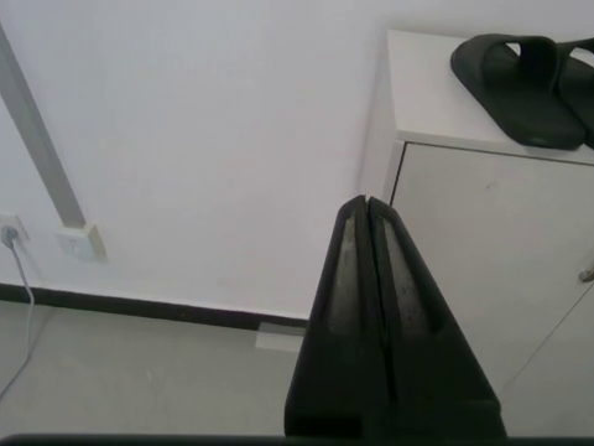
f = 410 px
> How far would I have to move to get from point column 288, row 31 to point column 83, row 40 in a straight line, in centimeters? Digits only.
30.2
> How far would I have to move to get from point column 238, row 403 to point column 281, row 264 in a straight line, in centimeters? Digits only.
33.5
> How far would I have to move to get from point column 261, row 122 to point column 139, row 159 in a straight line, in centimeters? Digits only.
23.9
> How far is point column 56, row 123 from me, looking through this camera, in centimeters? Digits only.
70.8
